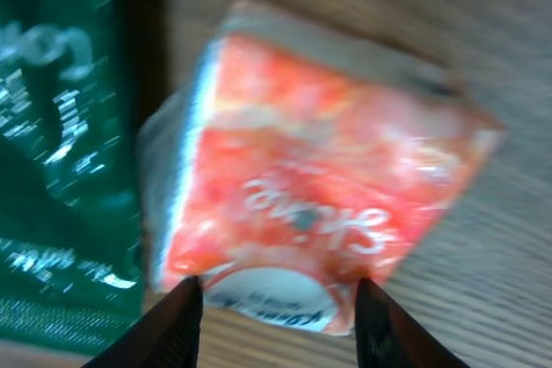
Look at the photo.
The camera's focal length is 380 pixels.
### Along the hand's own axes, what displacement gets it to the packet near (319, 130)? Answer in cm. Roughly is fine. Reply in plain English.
In the tool frame, the packet near (319, 130) is offset from the fingertips by 1 centimetre right, 5 centimetres up and 0 centimetres back.

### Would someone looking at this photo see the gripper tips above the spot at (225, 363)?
Yes.

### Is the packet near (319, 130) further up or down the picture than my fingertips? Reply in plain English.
In the picture, the packet near (319, 130) appears further up.

